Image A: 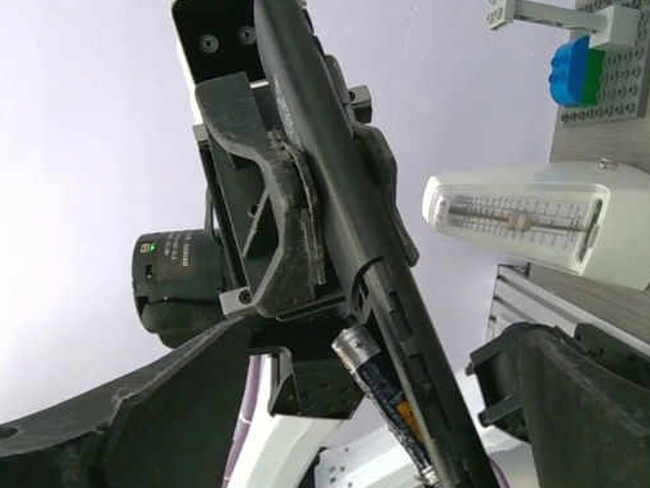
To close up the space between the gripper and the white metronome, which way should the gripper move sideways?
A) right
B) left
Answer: A
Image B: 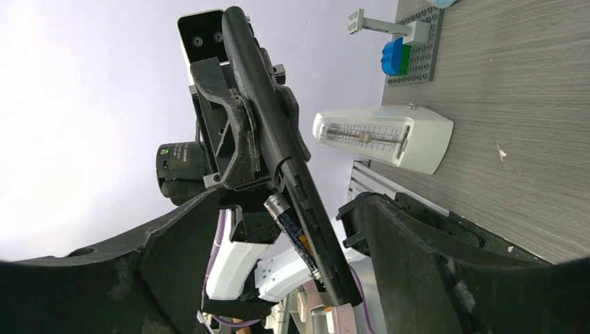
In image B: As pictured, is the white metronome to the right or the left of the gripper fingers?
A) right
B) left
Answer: A
